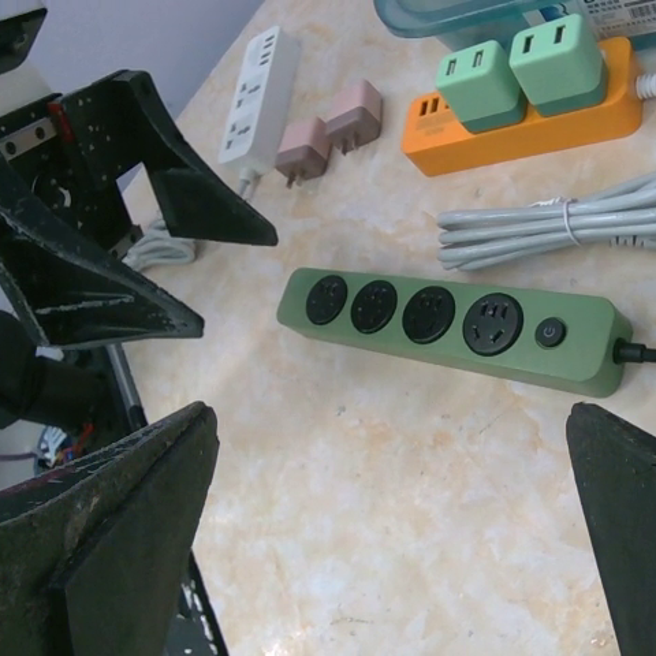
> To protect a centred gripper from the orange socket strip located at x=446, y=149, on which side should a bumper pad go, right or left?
Right
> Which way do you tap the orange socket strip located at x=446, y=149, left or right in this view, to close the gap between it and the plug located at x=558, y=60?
Right
